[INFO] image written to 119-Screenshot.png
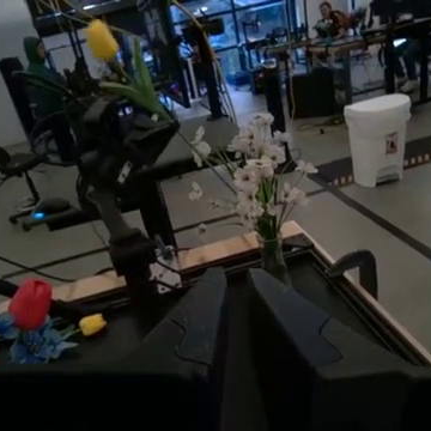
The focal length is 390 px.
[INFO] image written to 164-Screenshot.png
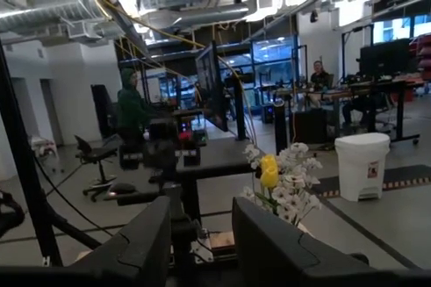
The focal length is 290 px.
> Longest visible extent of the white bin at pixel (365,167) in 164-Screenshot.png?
0.63 metres
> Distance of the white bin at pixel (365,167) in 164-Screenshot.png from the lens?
2.64 metres
